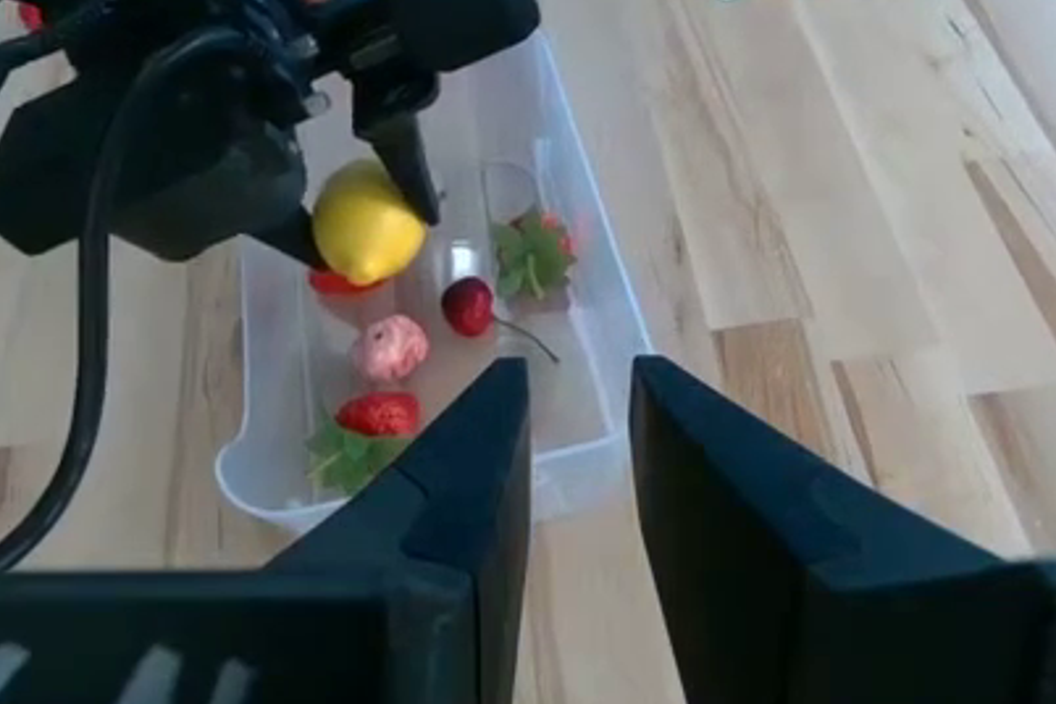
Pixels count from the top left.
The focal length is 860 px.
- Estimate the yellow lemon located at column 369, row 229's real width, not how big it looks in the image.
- The yellow lemon located at column 369, row 229 has a width of 1.4 inches.
